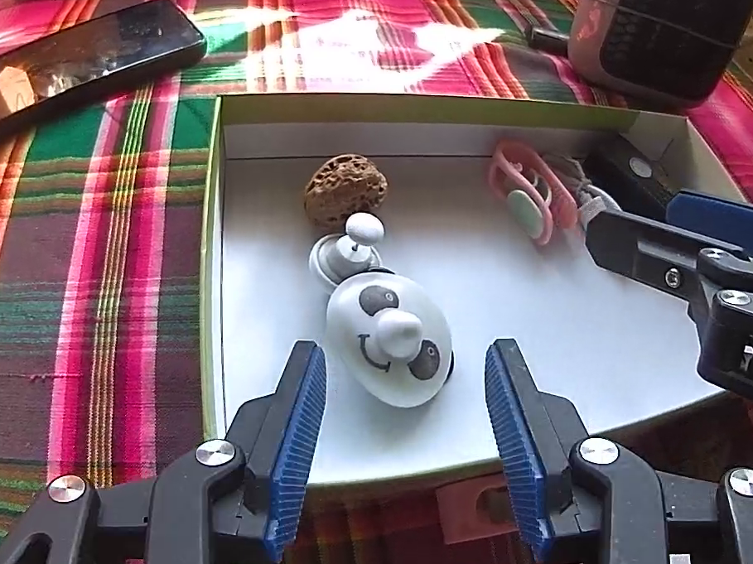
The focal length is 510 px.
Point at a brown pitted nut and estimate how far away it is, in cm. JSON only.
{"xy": [345, 186], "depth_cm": 17.8}
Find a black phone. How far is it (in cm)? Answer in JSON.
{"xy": [93, 59], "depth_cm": 22.5}
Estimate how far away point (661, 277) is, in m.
0.126
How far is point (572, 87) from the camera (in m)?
0.306
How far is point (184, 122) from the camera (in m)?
0.222
